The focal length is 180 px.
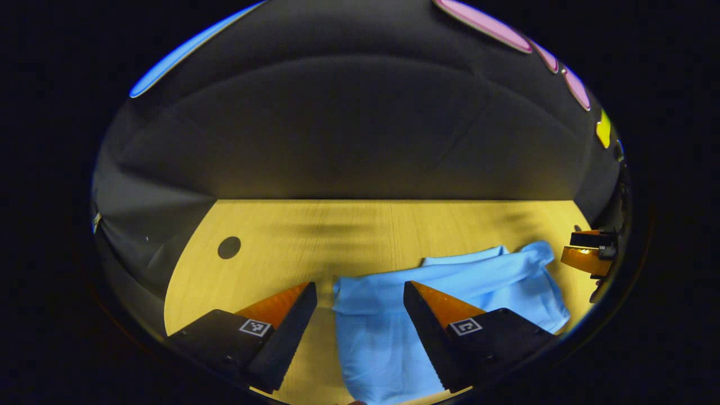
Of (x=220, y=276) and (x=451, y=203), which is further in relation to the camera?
(x=451, y=203)

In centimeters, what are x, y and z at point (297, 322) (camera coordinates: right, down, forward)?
(-4.1, 8.2, 8.6)

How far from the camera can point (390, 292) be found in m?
0.220

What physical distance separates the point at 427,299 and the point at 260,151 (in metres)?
0.257

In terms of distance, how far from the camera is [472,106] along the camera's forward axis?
13.9cm

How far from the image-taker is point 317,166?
9.36 inches

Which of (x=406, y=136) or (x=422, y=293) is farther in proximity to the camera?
(x=406, y=136)

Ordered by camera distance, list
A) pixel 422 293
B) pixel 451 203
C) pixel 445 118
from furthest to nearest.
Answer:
pixel 451 203
pixel 445 118
pixel 422 293

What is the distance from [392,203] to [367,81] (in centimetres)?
27.4

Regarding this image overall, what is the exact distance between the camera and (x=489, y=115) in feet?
0.473

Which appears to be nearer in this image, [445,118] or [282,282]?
[445,118]

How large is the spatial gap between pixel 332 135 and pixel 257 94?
4.01 inches

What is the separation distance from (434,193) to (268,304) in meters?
0.313

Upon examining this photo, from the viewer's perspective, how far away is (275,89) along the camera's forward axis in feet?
0.399

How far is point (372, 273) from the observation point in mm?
251

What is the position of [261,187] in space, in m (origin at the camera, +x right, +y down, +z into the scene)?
(-0.185, -0.039, 0.292)

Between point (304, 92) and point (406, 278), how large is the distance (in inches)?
11.15

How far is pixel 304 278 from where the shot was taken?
0.246 m

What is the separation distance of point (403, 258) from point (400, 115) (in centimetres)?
22.9

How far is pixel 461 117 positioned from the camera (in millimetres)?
154

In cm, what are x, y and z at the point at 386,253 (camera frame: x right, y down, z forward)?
(3.6, 8.6, 28.1)

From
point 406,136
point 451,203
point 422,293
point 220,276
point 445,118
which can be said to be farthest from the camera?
point 451,203

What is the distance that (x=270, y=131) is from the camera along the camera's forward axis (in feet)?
0.569
